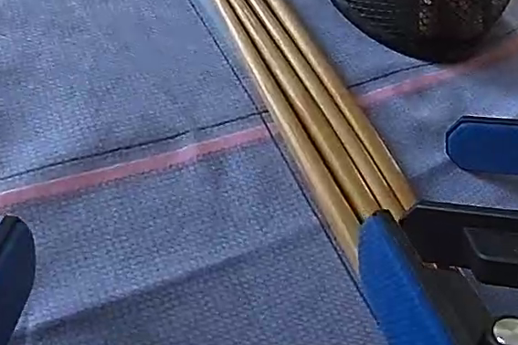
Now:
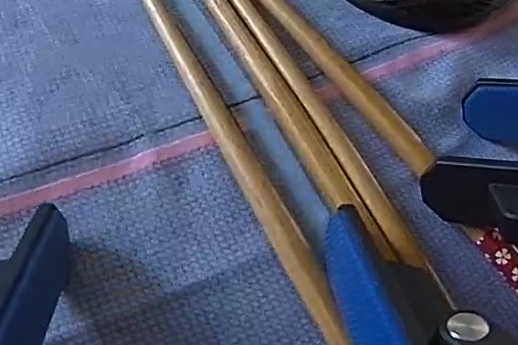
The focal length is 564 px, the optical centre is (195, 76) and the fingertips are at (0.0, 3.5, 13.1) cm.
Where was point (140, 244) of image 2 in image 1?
[185, 222]
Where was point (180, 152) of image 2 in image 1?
[220, 148]
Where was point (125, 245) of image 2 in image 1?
[173, 223]
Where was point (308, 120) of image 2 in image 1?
[330, 130]
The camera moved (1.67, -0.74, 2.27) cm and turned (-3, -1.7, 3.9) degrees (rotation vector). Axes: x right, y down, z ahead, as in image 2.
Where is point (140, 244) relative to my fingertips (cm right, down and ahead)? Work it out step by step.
Match in image 1: (185, 222)
Lens distortion: small
Corrected for the turn = (185, 222) rotated by (3, 1.7, -3.9) degrees = (211, 191)
Disparity in x = 211 - 140 = 71 px
Pixels from centre = 211 - 195 = 16 px
Depth = (focal length * move right - pixels from centre * move ahead) / disparity = (564 * 1.67 - 16 * 2.27) / 71 = (941.88 - 36.32) / 71 = 905.56 / 71 = 12.8 cm
Right of the camera = (x - centre x) * depth / focal length = (140 - 195) * 12.8 / 564 = -1.2 cm
Down from the camera = (y - centre y) * depth / focal length = (244 - 76) * 12.8 / 564 = 3.8 cm
From the fingertips = (right, down, depth) - fingertips = (-1.2, 3.8, 12.8) - (0.0, 3.5, 13.1) = (-1.2, 0.3, -0.3) cm
Would the fingertips close on that exact spot? yes
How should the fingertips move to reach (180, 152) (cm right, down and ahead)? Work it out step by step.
Match in image 1: (220, 148)
Lens distortion: small
Corrected for the turn = (220, 148) rotated by (3, 1.7, -3.9) degrees = (240, 116)
Disparity in x = 240 - 180 = 60 px
Pixels from centre = 240 - 195 = 45 px
Depth = (focal length * move right - pixels from centre * move ahead) / disparity = (564 * 1.67 - 45 * 2.27) / 60 = (941.88 - 102.15) / 60 = 839.73 / 60 = 14.0 cm
Right of the camera = (x - centre x) * depth / focal length = (180 - 195) * 14.0 / 564 = -0.4 cm
Down from the camera = (y - centre y) * depth / focal length = (152 - 76) * 14.0 / 564 = 1.9 cm
From the fingertips = (right, down, depth) - fingertips = (-0.4, 1.9, 14.0) - (0.0, 3.5, 13.1) = (-0.4, -1.6, 0.9) cm
Would the fingertips close on that exact spot? maybe
